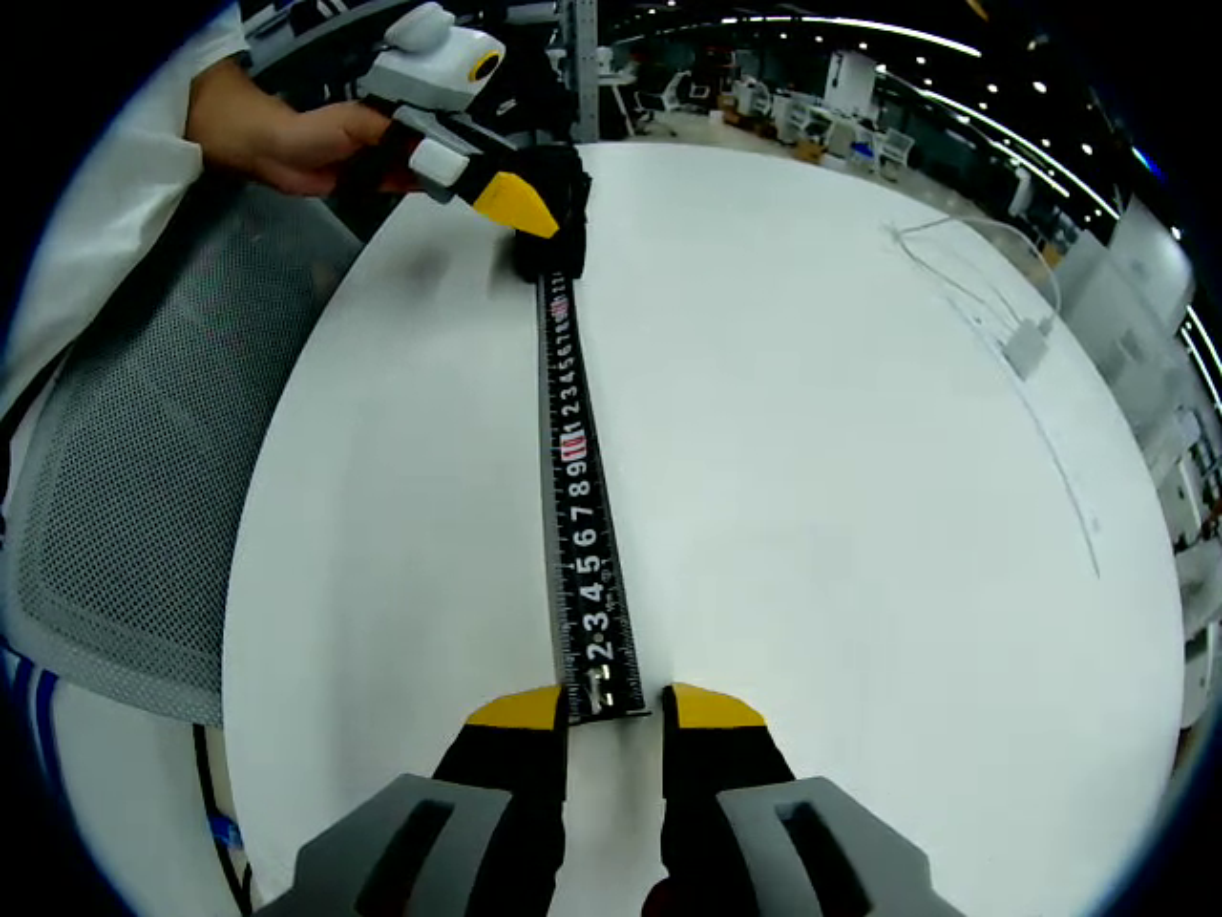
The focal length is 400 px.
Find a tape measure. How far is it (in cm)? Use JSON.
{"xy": [596, 650], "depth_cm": 12.1}
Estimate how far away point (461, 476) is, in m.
0.165
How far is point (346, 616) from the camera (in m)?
0.132
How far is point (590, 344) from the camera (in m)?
0.204
